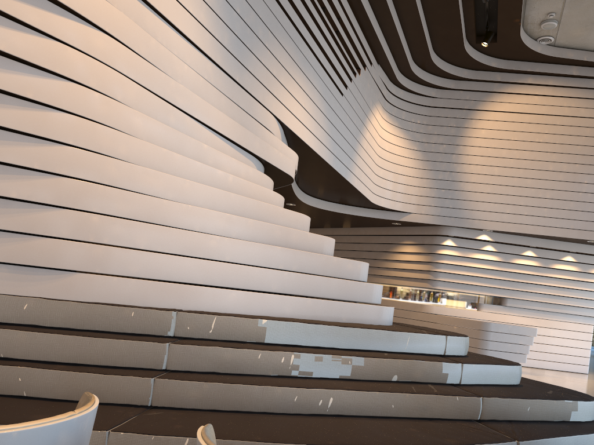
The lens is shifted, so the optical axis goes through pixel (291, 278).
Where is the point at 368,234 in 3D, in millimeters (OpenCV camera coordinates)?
(1802, -1003, 11972)

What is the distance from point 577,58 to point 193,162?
29.2ft

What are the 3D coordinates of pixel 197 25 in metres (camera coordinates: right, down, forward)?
(-0.71, -1.91, 3.88)

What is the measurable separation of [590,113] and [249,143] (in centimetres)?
817

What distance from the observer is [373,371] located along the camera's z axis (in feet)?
11.7

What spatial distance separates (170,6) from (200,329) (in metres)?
2.26

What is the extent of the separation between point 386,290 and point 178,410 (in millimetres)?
9775

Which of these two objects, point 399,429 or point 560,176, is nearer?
point 399,429

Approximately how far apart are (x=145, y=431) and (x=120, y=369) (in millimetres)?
609

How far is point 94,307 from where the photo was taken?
119 inches

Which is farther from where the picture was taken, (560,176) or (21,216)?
(560,176)

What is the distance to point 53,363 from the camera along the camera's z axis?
2.90 m

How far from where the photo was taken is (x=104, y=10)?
9.90ft

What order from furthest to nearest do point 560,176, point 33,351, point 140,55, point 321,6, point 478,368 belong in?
1. point 560,176
2. point 321,6
3. point 478,368
4. point 140,55
5. point 33,351

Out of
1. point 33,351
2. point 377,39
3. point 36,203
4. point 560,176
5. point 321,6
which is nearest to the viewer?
point 33,351

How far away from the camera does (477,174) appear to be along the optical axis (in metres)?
10.1

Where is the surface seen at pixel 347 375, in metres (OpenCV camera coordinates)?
(0.38, 0.66, 3.48)

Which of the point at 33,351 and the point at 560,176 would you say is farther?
the point at 560,176

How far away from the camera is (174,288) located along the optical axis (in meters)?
3.29

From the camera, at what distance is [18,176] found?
283 centimetres

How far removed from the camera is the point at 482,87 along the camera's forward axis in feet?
32.9

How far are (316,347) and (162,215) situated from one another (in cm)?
141

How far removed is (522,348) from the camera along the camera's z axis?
10000 mm
